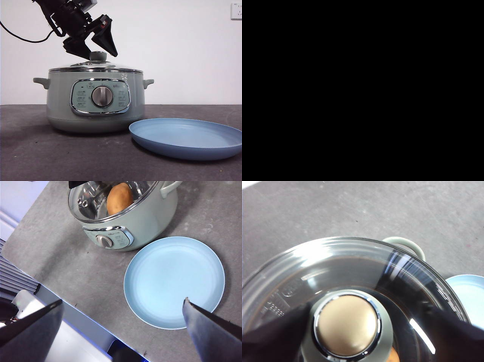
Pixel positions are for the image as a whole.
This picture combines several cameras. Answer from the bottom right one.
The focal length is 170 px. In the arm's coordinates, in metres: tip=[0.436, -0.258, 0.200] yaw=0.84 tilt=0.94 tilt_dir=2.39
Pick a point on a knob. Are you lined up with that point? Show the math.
Knob: pixel (346, 325)
Spot straight below the gripper: (365, 306)
Gap right in the picture ≈ -0.012 m
Gap up in the picture ≈ -0.018 m
Picture right, in the arm's axes = (cos(yaw), sin(yaw)) = (cos(0.84), sin(0.84)) = (0.667, 0.745)
Picture up, in the arm's axes = (-sin(yaw), cos(yaw)) = (-0.745, 0.667)
Move = gap right * picture right + gap up * picture up = -0.012 * (0.667, 0.745) + (-0.018) * (-0.745, 0.667) = (0.005, -0.021) m
Goal = tip + move = (0.436, -0.258) + (0.005, -0.021) = (0.441, -0.279) m
Distance to move = sqrt(0.005^2 + (-0.021)^2) = 0.022 m
Lined up (within 0.02 m)? 0.022 >= 0.02, so no
